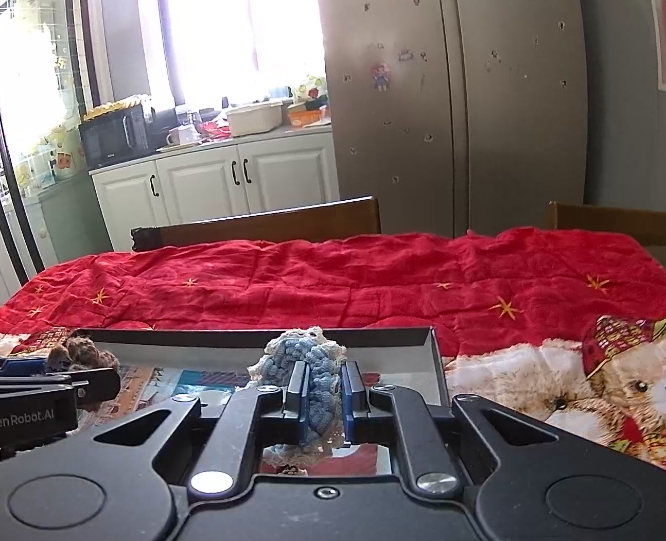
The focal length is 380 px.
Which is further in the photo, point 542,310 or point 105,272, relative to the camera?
point 105,272

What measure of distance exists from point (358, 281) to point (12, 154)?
75.40 inches

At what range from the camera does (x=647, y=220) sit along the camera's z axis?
503 mm

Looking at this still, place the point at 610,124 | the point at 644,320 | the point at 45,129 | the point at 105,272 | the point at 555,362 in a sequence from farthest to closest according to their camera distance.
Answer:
1. the point at 45,129
2. the point at 610,124
3. the point at 105,272
4. the point at 644,320
5. the point at 555,362

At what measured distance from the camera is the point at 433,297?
36.1cm

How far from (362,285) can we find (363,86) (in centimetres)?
95.2

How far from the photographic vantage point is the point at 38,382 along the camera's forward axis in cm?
13.2

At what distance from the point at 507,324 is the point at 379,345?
0.125 m

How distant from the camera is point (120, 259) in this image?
0.532 m

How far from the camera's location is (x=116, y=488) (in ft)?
0.154

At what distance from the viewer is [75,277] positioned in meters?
0.497

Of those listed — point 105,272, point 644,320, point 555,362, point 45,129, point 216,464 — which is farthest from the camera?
point 45,129

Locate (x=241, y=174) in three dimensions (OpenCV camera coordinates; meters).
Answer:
(-0.418, -0.441, 1.693)

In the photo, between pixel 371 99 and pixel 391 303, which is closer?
pixel 391 303

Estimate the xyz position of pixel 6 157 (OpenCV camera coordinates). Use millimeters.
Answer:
(-1508, -535, 1237)

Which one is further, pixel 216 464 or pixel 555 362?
pixel 555 362

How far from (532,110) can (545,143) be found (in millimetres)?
125

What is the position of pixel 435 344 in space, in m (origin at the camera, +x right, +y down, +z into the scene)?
(0.067, 0.048, 0.242)

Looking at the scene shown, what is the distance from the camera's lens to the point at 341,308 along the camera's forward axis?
1.184 ft

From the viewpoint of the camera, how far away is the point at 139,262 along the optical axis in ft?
1.687

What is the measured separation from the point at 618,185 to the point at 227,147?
1.603m

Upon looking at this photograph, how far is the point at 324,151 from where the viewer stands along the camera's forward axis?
5.253ft

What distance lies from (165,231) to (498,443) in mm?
703
